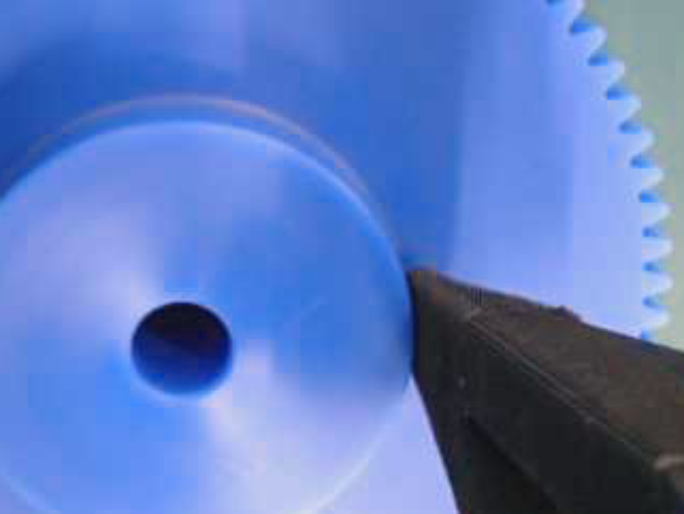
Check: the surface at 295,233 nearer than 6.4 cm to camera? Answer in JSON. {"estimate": false}
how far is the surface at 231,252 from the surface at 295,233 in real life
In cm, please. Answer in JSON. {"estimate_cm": 0.8}
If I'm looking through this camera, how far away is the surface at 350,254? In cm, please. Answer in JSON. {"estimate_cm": 15.7}
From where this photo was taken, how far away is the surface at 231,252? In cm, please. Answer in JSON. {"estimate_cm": 15.6}
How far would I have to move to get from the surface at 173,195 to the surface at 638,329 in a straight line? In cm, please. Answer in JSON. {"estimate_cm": 6.3}
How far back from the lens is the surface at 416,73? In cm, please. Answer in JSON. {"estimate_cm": 16.2}
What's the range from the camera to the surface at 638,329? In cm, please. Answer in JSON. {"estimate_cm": 17.6}
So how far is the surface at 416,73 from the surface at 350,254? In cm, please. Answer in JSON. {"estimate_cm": 2.3}
